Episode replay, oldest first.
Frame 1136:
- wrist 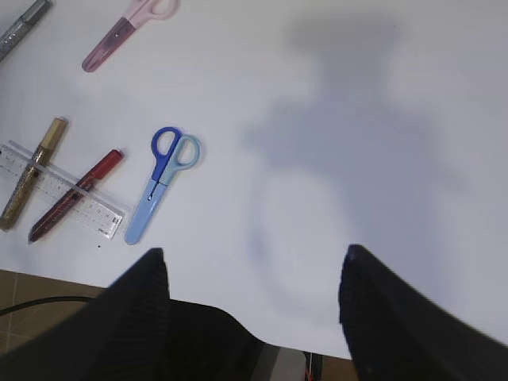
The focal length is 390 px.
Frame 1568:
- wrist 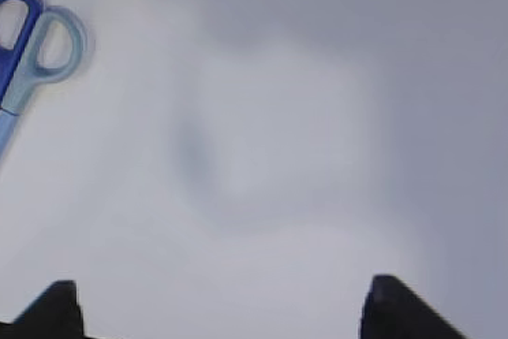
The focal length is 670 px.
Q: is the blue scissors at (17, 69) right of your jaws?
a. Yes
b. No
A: b
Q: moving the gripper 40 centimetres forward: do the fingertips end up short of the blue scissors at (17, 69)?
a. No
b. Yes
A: a
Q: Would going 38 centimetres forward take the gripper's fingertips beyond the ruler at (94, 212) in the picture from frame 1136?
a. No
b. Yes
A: b
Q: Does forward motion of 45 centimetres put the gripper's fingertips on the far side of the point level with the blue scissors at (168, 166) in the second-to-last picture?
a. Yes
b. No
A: a
